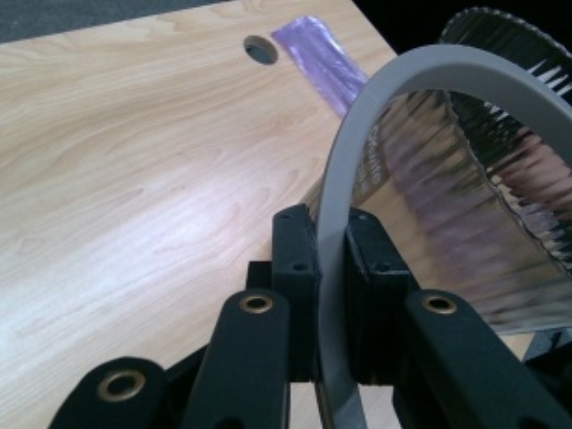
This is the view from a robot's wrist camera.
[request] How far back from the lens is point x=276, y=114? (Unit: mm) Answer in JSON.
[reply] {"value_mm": 495}
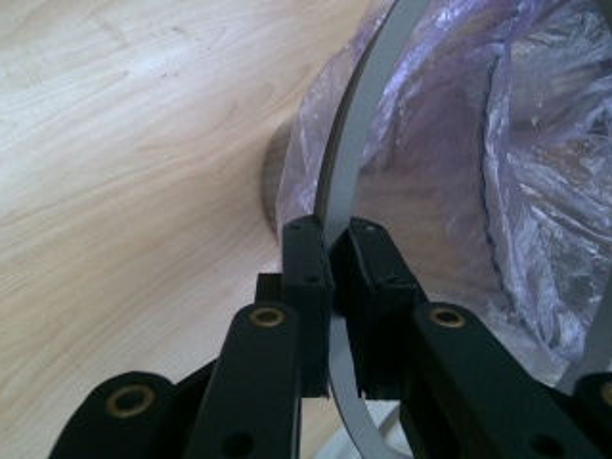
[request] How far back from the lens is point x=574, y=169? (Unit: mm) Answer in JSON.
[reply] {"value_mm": 267}
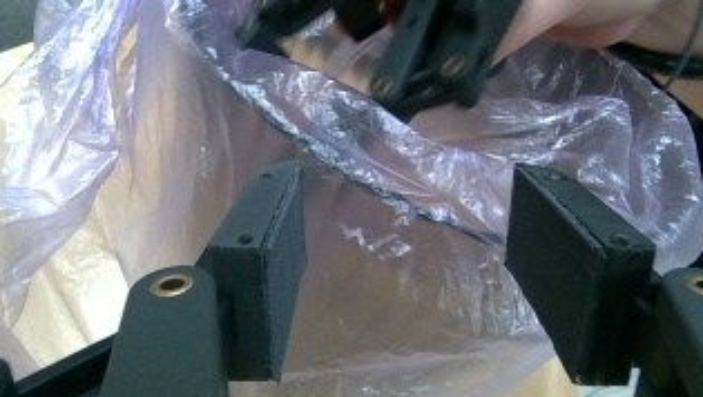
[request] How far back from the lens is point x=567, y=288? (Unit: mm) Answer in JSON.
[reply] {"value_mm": 75}
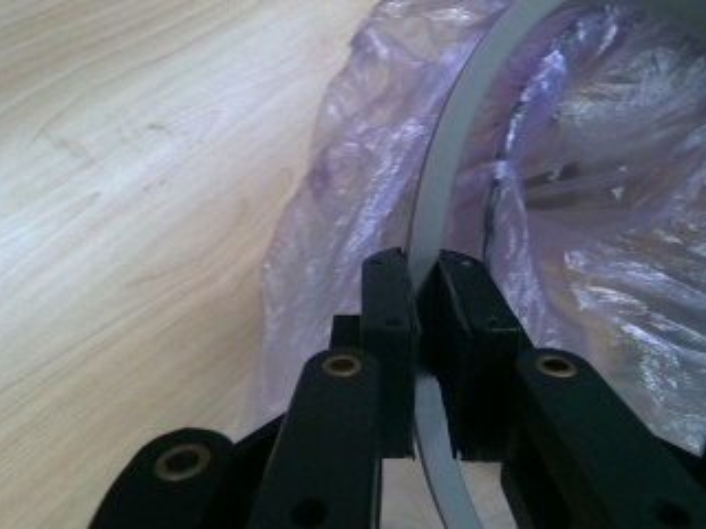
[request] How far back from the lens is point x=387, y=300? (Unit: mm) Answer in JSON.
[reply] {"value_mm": 87}
